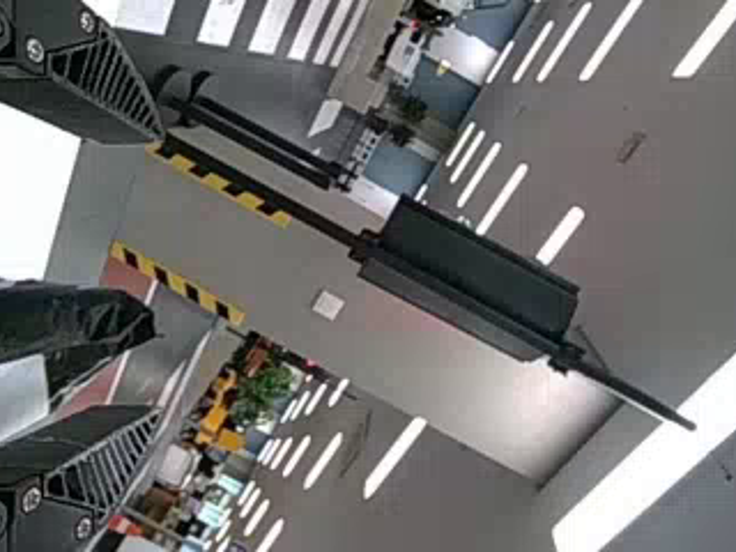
Which would the camera see as farther away: point 24,123 or point 718,134? Answer in a sentence. Out of point 24,123 and point 718,134, the one further from the camera is point 718,134.
how far away is point 507,376 from the camera in this shot
In m, please. Answer in a sentence. Relative to the camera, point 507,376 sits at a depth of 2.56 m.
I'd like to know the distance between point 507,376 and point 675,81. In m, please. Answer in a sentence. The distance of point 507,376 from point 675,81 is about 2.90 m.
Which sits closer to the camera, point 615,116 or point 675,81, in this frame? Answer in a sentence. Between point 675,81 and point 615,116, the nearer to the camera turns out to be point 675,81.
